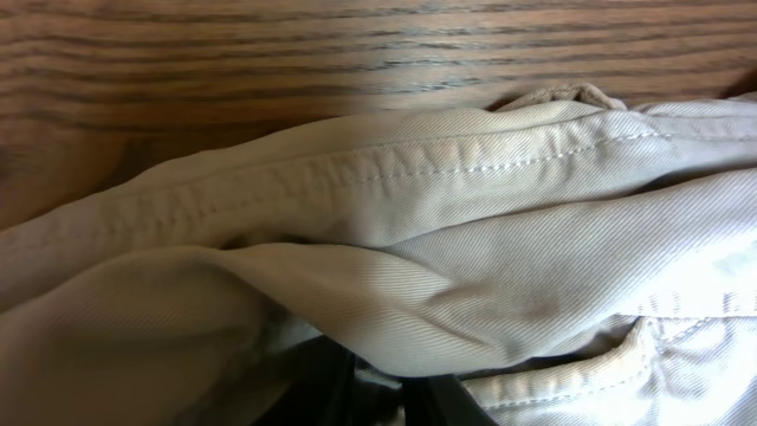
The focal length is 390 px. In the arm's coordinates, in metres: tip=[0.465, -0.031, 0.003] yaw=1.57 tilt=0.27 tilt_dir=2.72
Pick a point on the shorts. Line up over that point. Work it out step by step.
Shorts: at (473, 237)
Where the gripper would land: (375, 350)
Offset right in the picture ~ 0.021 m
Offset up in the picture ~ 0.031 m
Picture right, in the arm's axes = (cos(yaw), sin(yaw)) = (cos(1.57), sin(1.57)) = (0.001, 1.000)
Picture up, in the arm's axes = (-sin(yaw), cos(yaw)) = (-1.000, 0.001)
Move = offset right * picture right + offset up * picture up = 0.021 * (0.001, 1.000) + 0.031 * (-1.000, 0.001) = (-0.031, 0.021) m
Goal = tip + move = (0.465, -0.031) + (-0.031, 0.021) = (0.434, -0.010) m
Distance to move = sqrt((-0.031)**2 + 0.021**2) = 0.037 m
Lined up to begin with (within 0.02 m)? 0.037 >= 0.02, so no
